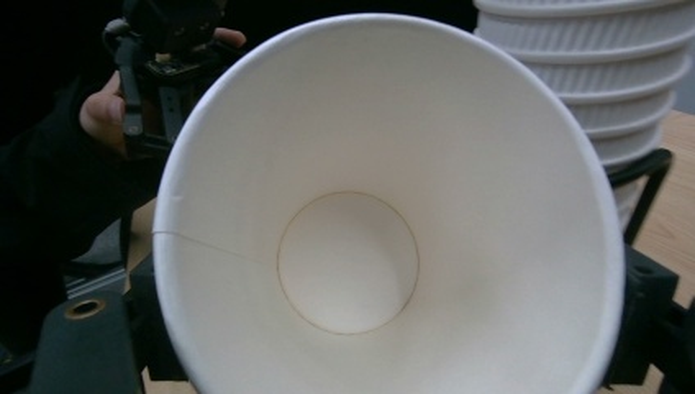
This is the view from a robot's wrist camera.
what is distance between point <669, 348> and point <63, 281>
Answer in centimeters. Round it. 53cm
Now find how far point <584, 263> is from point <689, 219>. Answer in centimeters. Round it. 31cm
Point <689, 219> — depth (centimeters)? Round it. 28cm
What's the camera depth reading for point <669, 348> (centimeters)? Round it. 6cm
